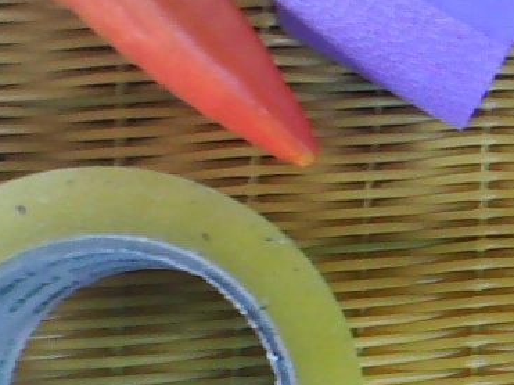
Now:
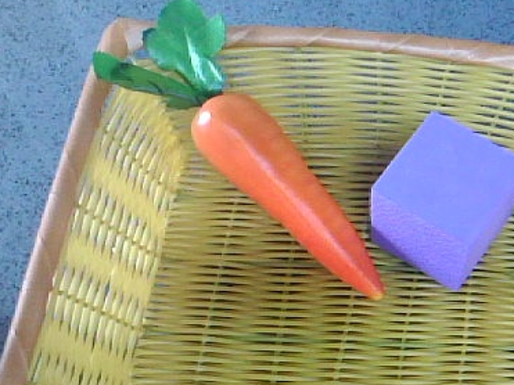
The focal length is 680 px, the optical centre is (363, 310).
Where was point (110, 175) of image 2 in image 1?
out of view
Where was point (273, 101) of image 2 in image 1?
out of view
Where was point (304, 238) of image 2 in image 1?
[123, 45]
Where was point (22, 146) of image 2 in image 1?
out of view
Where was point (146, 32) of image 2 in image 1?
out of view
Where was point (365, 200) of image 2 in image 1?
out of view
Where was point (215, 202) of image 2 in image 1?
out of view
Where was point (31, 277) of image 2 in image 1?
out of view
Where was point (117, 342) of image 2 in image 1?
out of view
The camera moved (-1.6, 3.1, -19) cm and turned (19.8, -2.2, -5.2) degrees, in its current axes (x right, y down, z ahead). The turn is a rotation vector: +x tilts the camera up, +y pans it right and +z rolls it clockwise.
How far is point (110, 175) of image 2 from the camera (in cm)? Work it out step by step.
In image 1: out of view, so can't triangulate
Depth by eye ≈ 35.9 cm
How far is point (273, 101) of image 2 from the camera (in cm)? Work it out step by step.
In image 1: out of view, so can't triangulate
Depth by eye ≈ 39.4 cm
